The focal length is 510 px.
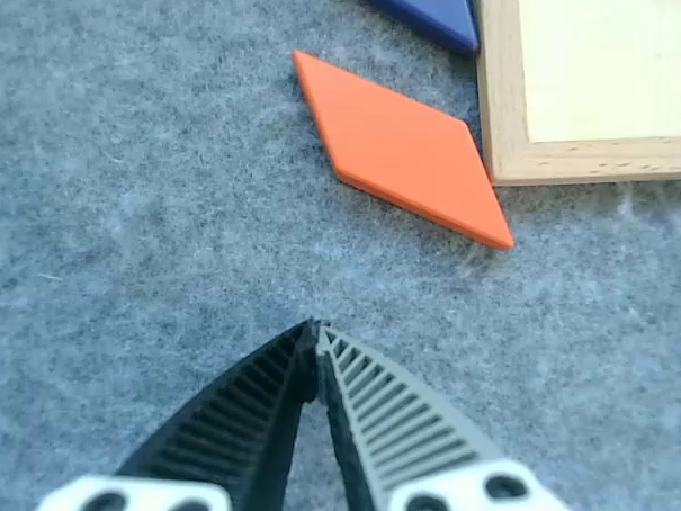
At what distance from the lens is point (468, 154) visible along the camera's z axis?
0.126m

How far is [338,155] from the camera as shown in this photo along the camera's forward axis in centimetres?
12.5

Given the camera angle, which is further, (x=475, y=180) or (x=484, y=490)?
(x=475, y=180)

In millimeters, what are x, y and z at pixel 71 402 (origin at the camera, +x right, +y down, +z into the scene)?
(-69, 38, 131)

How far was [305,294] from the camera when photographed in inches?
5.20

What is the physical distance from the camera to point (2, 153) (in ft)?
0.454

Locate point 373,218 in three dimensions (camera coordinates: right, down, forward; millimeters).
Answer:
(9, -10, 133)

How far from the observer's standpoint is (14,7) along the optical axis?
142 millimetres

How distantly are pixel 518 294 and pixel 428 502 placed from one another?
7.4cm

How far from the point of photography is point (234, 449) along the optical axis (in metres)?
0.083

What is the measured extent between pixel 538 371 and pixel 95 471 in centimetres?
11.5

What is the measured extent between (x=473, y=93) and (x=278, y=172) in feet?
0.184

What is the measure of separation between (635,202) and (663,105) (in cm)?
2.7

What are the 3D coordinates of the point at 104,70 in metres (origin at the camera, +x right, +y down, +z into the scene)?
(-0.064, -0.050, 0.140)

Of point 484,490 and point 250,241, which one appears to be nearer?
point 484,490

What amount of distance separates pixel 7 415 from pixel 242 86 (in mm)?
105

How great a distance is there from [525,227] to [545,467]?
0.060m

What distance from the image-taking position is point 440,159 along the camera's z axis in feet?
0.413

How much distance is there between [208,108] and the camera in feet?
0.452

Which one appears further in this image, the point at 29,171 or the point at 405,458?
the point at 29,171

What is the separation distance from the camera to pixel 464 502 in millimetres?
67
